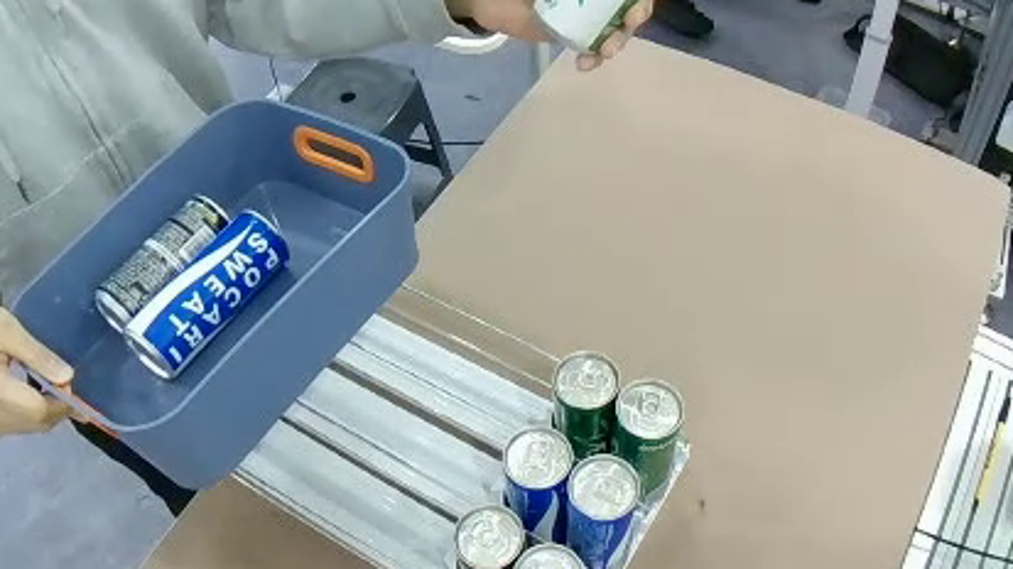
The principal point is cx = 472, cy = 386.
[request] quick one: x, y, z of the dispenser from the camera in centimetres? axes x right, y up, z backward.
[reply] -8.3, -2.1, -83.7
